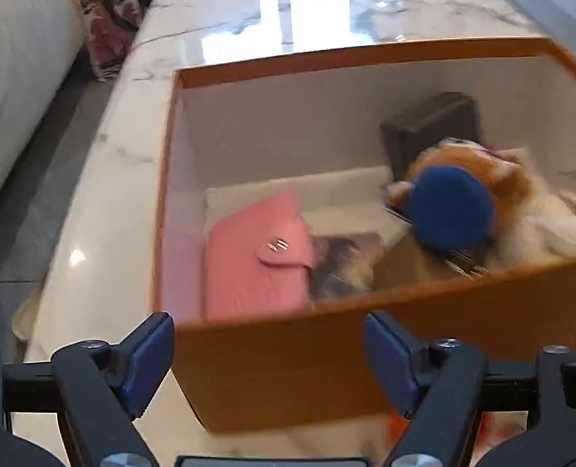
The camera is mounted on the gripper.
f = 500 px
Does the camera see the pink wallet at (x=257, y=266) from a shorter distance than the marble table at (x=337, y=6)? Answer in JSON.
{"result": true}
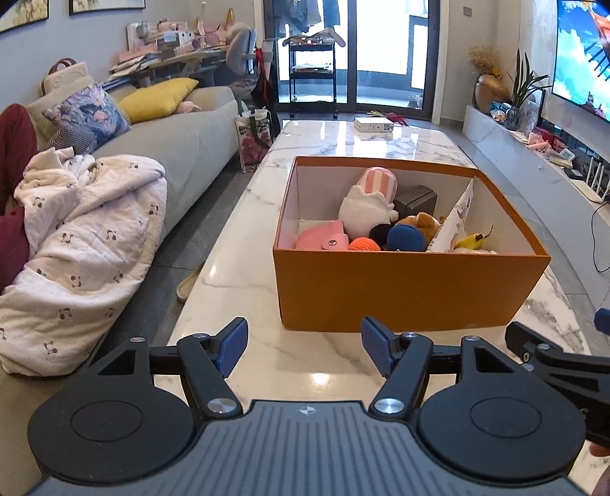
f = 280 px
Does the camera see the yellow toy at (x=471, y=240) from a shorter distance than the grey sofa at (x=183, y=137)? Answer in JSON.
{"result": true}
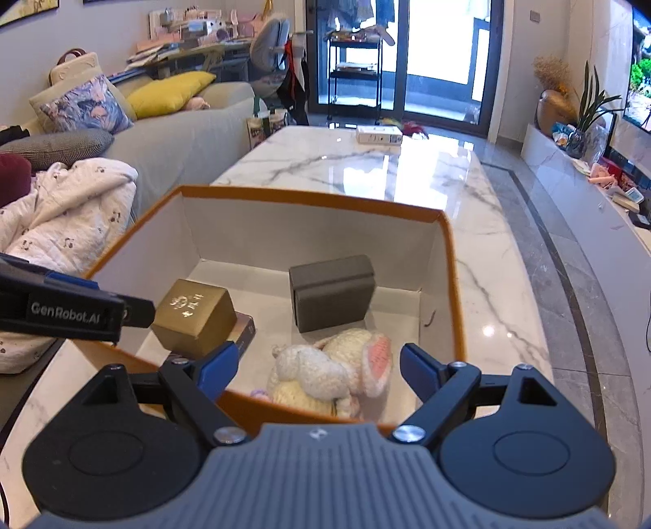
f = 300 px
Does the camera see the marble tabletop at (x=366, y=162) from a shorter distance than the orange box at (x=317, y=201)? Answer in JSON.
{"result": false}
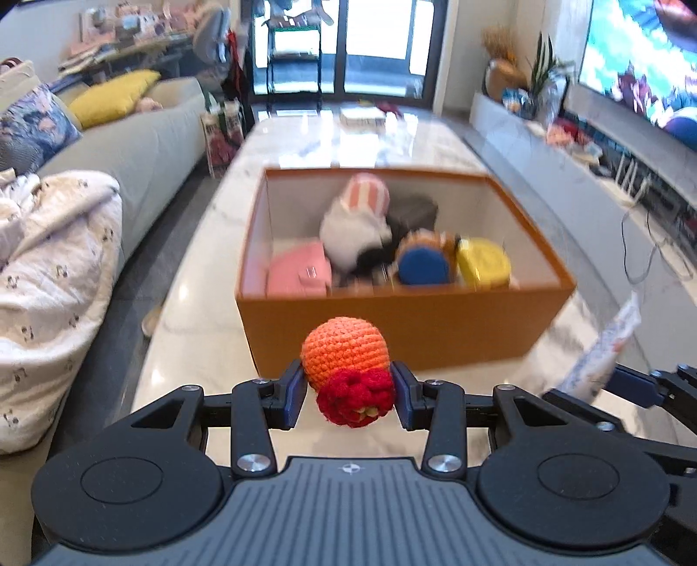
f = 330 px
Does the camera see the orange box at (x=392, y=322) from a shorter distance than the spot at pixel (x=192, y=159)? Answer in JSON.
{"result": true}
